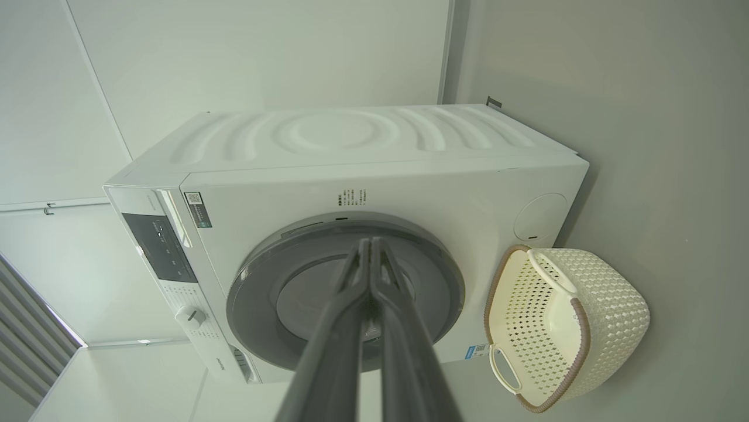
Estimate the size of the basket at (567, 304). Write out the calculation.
Physical span ≈ 30.6 cm
Edge pixels: (498, 378), (607, 263)
Apparent span = √((607 - 498)² + (378 - 263)²) = 158 px
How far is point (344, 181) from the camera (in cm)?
43.1
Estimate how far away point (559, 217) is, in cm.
53.8
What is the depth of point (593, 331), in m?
0.378
